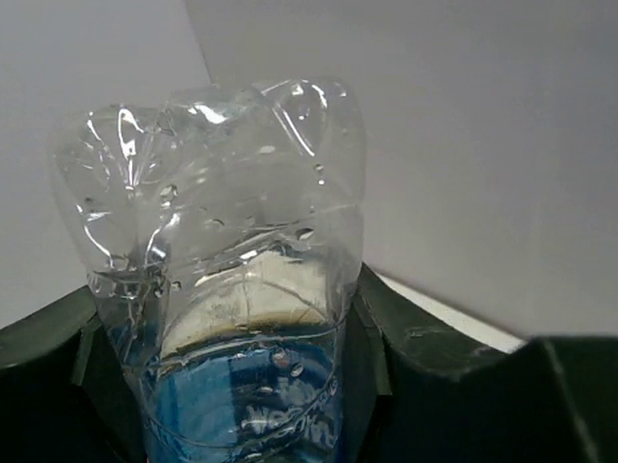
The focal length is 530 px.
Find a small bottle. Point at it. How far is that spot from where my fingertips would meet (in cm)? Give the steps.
Where the fingertips would meet: at (248, 256), depth ≈ 14.9 cm
Small bottle: at (240, 362), depth ≈ 10.9 cm
Ahead = object depth - fingertip depth = 10.9 - 14.9 = -4.0 cm
Right of the fingertips ≈ 0.0 cm
Down from the fingertips ≈ 1.8 cm
Distance = sqrt(ahead^2 + right^2 + down^2) = sqrt((-4.0)^2 + 0.0^2 + 1.8^2) = 4.4 cm
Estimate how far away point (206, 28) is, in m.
0.572
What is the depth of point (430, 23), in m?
0.383
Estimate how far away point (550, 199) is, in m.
0.402
